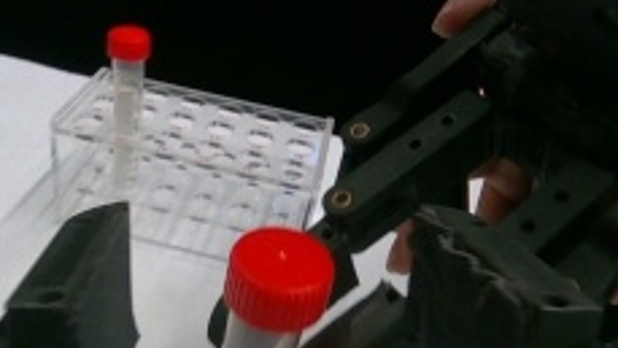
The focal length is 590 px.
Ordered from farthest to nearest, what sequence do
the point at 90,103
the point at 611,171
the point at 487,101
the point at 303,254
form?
the point at 90,103, the point at 487,101, the point at 611,171, the point at 303,254

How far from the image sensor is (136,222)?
1.184 feet

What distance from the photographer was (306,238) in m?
0.12

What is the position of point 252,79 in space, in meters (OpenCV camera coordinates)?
(-0.097, -0.156, 0.991)

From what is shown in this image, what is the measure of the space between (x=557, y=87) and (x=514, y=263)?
0.09 m

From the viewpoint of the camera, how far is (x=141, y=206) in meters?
0.36

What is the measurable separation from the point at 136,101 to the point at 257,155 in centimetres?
7.3

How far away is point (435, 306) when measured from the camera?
0.09m

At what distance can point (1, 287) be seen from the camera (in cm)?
29.6

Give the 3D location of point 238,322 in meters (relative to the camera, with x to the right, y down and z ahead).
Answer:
(-0.014, 0.030, 0.117)

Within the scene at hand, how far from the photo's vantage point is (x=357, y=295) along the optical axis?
35.5 centimetres

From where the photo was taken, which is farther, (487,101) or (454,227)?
(487,101)

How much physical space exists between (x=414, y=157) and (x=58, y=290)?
110mm

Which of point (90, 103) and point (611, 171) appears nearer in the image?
point (611, 171)

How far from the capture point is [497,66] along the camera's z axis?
0.554 ft

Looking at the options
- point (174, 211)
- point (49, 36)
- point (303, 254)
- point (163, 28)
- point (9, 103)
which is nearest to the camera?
point (303, 254)

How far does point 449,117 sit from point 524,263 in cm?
8.9

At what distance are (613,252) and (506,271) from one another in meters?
0.06

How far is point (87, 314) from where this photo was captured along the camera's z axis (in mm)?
75

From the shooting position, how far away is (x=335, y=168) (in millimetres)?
468

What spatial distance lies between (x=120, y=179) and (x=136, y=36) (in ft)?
0.28

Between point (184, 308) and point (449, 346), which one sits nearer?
point (449, 346)

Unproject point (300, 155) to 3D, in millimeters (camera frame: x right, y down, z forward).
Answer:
(-6, -10, 342)
